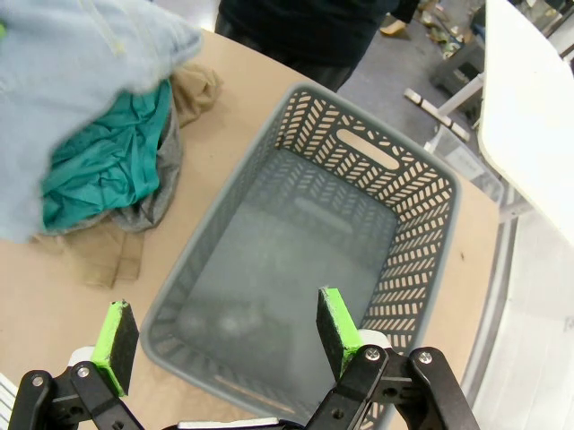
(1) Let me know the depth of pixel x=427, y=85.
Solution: Looks like 187.2cm.
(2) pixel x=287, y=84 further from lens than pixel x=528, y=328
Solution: nope
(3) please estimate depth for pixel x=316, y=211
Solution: 41.4cm, roughly.
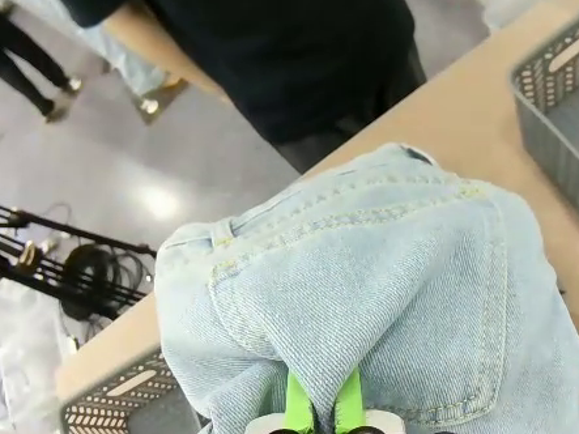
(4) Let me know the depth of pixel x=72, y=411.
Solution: Looks like 54.1cm.
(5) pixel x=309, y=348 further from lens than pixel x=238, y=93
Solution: nope
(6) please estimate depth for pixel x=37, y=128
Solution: 271.8cm, roughly.
